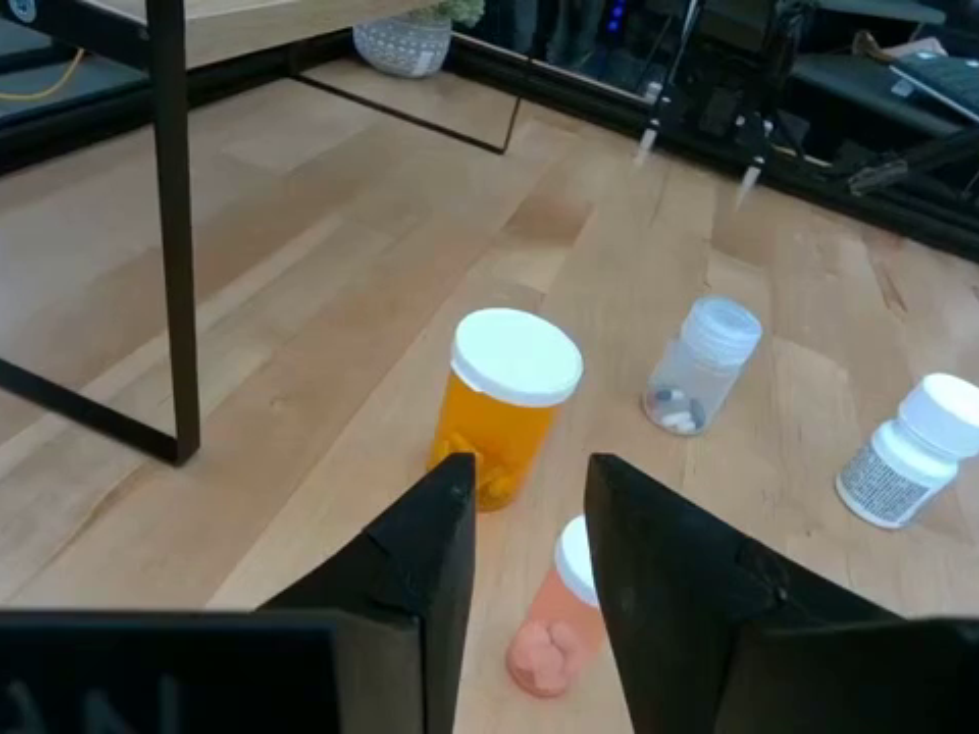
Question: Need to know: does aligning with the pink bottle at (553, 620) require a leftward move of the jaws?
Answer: no

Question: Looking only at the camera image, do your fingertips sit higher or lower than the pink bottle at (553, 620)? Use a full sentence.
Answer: In the camera image, the fingertips appear higher than the pink bottle at (553, 620).

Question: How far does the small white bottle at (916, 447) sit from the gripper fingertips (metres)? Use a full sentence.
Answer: The distance from the fingertips to the small white bottle at (916, 447) is 0.251 m.

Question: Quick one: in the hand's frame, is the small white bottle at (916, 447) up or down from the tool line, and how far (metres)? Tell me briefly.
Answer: Shift 0.071 m down.

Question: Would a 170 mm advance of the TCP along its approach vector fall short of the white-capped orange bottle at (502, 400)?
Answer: no

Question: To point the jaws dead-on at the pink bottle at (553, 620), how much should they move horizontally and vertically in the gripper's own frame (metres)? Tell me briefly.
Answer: Move the gripper 0.013 m right and 0.075 m down.

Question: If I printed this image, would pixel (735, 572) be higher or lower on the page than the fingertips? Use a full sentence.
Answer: In the image, pixel (735, 572) appears lower than the fingertips.

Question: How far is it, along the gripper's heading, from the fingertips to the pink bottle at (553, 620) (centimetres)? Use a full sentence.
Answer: Measured along the approach axis, the fingertips are short of the pink bottle at (553, 620) by 5.6 cm.

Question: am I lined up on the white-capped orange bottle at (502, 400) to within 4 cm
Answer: yes

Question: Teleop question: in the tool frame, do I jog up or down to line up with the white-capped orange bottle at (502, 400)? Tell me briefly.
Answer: It's down in the gripper's frame.

